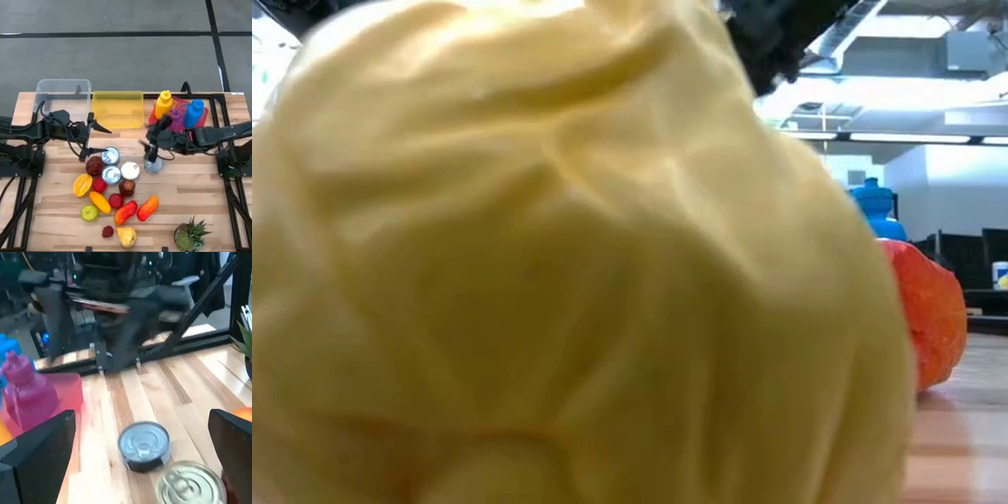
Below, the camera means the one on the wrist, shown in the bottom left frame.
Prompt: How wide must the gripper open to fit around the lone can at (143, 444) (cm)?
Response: 8.4 centimetres or so.

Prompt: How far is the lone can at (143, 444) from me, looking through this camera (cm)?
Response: Around 36.7 centimetres.

